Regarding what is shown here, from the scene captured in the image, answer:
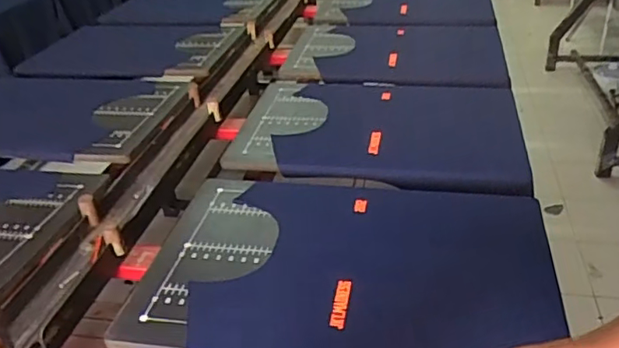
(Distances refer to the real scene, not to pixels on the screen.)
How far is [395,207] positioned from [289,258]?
0.23 meters

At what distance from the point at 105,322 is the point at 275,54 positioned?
1065 millimetres

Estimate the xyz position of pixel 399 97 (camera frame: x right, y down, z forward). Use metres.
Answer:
(0.218, -0.185, 1.367)

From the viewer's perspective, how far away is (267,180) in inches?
44.63

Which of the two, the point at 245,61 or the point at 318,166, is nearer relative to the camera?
the point at 318,166

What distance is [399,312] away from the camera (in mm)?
771

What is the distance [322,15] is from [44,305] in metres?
1.58

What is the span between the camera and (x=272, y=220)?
97.9 cm

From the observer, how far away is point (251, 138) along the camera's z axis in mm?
1259

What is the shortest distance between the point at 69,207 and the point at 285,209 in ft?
1.31

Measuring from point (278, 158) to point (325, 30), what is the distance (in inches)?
36.04

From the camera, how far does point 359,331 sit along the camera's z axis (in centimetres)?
74.2

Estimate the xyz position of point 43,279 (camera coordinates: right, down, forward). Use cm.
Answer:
(-41.6, 16.5, 88.8)

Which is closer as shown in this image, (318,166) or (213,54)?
(318,166)

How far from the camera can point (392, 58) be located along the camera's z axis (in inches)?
64.29

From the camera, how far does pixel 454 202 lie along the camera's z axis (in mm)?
988

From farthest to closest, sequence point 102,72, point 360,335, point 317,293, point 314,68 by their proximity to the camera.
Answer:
point 102,72, point 314,68, point 317,293, point 360,335

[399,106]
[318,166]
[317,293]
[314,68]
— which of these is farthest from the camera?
[314,68]

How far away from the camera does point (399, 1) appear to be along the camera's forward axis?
87.14 inches

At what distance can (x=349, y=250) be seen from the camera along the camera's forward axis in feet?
2.94

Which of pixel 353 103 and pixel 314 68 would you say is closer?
pixel 353 103

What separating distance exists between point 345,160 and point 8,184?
687 mm

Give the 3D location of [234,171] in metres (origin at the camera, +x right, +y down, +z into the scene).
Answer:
(-0.151, -0.004, 1.145)
